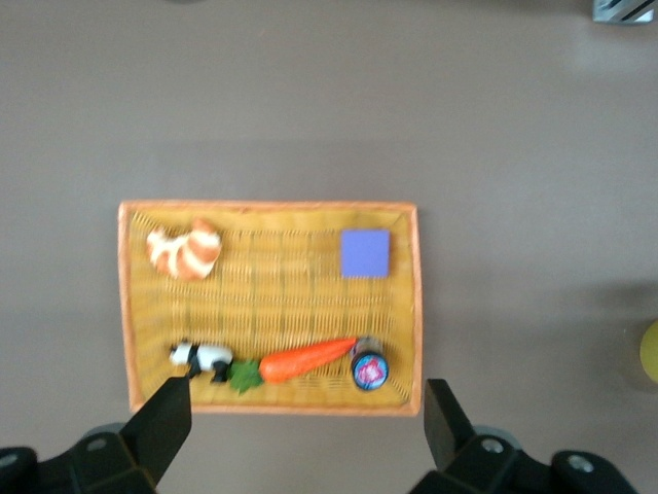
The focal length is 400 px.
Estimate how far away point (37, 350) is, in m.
0.595
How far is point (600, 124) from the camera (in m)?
0.579
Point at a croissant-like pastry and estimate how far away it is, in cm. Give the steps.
Position in the image: (186, 257)
Edge pixels: (151, 261), (220, 243)
Apparent size = sqrt((220 - 151)^2 + (261 - 243)^2) = 71 px
Physical size: about 9.7 cm
Depth = focal length * physical size / apparent size = 400 * 9.7 / 71 = 54.6 cm
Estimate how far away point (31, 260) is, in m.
0.589
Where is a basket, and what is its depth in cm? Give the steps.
Position in the image: (275, 293)
Edge pixels: (122, 307), (421, 309)
Apparent size = sqrt((421 - 122)^2 + (309 - 307)^2) = 299 px
Physical size: about 39.7 cm
Depth = focal length * physical size / apparent size = 400 * 39.7 / 299 = 53.1 cm
